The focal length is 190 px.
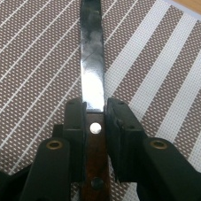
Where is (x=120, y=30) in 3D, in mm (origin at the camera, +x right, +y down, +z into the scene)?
(14, -50, 140)

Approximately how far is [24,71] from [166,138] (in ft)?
0.32

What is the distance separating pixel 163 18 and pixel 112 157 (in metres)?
0.12

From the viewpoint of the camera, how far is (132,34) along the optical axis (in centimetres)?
14.0

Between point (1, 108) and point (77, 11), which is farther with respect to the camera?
point (77, 11)

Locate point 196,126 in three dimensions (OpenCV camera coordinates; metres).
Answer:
(0.059, 0.016, 0.128)

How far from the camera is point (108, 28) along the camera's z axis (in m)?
0.14

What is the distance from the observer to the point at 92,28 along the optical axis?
0.364 feet

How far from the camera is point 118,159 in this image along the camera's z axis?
0.253 feet

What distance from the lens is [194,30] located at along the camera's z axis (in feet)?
0.50

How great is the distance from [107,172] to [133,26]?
0.348 ft

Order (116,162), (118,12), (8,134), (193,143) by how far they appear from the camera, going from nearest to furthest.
(116,162)
(8,134)
(193,143)
(118,12)

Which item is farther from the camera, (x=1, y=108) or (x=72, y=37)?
(x=72, y=37)

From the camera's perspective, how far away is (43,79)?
0.12 m

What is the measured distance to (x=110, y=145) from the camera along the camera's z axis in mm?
84

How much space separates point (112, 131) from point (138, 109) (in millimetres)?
45

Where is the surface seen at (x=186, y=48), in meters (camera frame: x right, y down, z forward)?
(0.061, -0.037, 0.146)

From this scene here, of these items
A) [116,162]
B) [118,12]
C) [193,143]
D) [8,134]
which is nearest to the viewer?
[116,162]

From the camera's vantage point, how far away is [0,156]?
0.10m

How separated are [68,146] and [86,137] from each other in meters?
0.02

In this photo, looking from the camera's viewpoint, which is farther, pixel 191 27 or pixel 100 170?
pixel 191 27

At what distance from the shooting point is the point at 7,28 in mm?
123

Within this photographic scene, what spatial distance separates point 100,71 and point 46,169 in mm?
59
